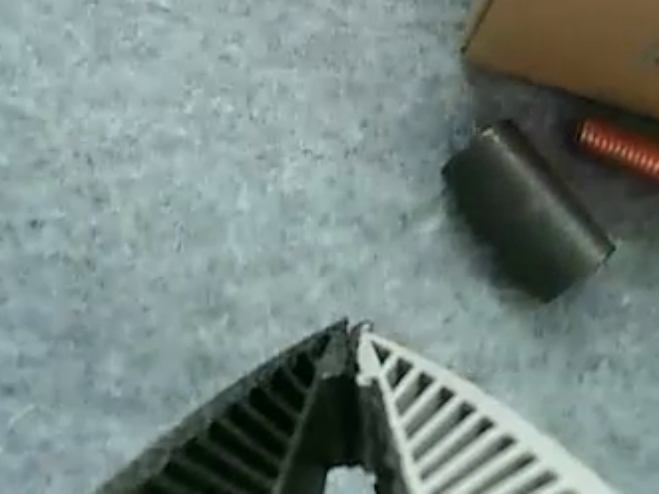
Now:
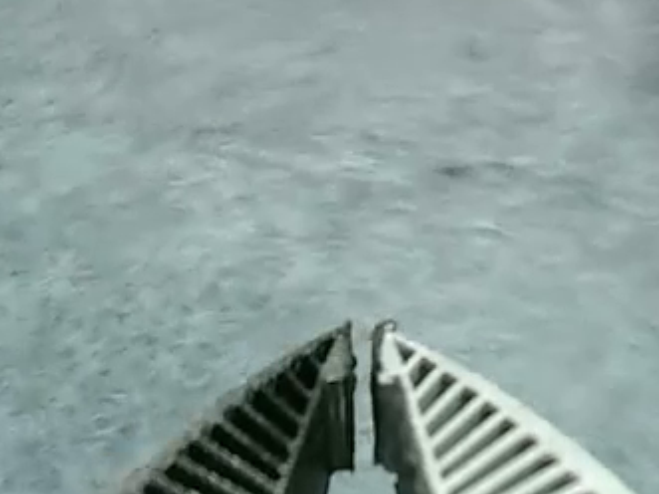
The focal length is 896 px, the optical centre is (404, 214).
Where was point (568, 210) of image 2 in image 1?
out of view
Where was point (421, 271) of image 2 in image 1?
[77, 46]
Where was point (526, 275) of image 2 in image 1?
[202, 64]
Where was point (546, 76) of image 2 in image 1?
out of view
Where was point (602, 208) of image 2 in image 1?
[295, 0]
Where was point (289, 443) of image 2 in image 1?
on the gripper
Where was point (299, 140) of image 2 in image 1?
out of view
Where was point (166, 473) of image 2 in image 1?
on the gripper
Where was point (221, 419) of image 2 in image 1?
on the gripper
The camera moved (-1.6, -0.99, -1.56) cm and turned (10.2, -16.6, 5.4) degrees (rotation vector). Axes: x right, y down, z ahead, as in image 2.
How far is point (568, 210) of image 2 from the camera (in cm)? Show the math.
Same point in image 1: out of view, so can't triangulate
Depth ≈ 21.6 cm
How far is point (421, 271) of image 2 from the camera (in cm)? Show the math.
Same point in image 1: (77, 46)
Lens distortion: small
Corrected for the turn = (77, 46) rotated by (-10.2, 16.6, -5.4) degrees = (347, 231)
Parallax in x = 347 - 421 = -74 px
Pixels from centre = 347 - 404 = -57 px
Depth = (focal length × move right - pixels from centre × move ahead) / parallax = (896 × (-1.6) - (-57) × (-1.56)) / (-74) = (-1433.6 - 88.92) / (-74) = -1522.52 / (-74) = 20.6 cm
